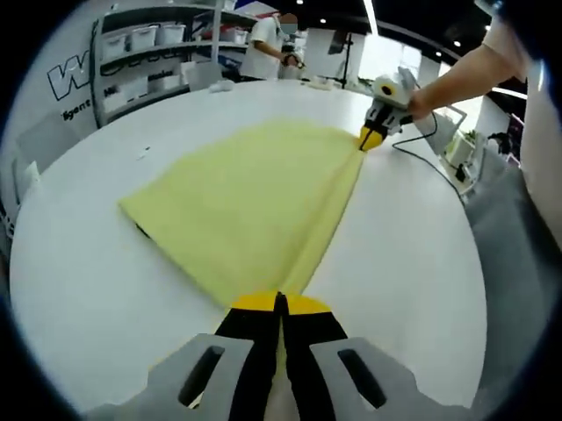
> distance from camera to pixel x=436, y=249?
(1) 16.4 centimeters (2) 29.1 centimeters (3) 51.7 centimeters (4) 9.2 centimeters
1
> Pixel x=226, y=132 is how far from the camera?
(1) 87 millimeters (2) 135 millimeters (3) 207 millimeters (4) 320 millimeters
4
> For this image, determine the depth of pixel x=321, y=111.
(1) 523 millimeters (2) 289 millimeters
1
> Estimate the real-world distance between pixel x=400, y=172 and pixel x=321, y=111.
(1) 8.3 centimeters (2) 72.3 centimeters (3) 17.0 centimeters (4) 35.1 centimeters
4
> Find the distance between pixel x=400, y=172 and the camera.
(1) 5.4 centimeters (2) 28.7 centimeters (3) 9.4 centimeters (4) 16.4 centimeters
2
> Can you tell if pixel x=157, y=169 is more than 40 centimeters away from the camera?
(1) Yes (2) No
2
